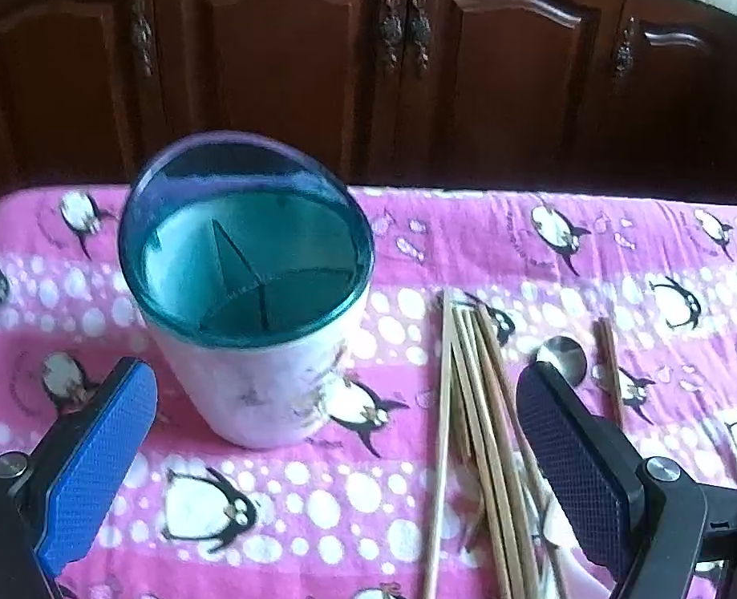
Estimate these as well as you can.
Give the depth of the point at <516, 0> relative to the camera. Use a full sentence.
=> The distance from the camera to the point at <516, 0> is 66.4 cm.
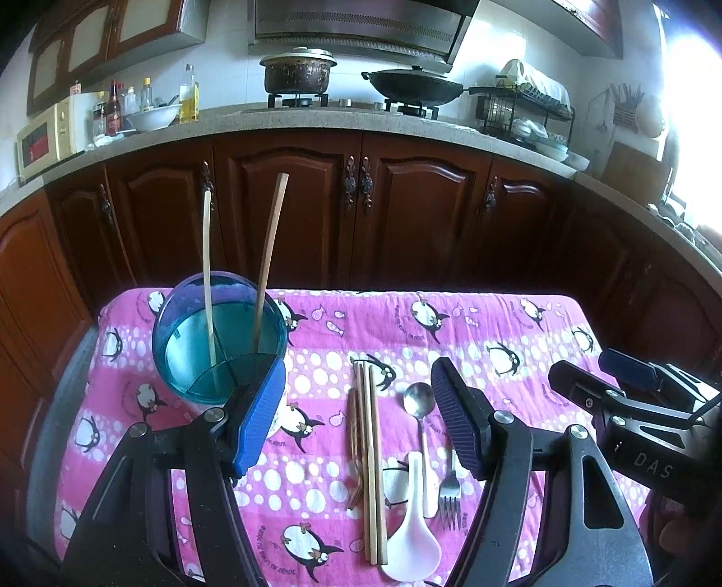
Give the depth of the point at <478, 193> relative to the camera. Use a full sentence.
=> The distance from the camera to the point at <478, 193> is 75.4 cm.
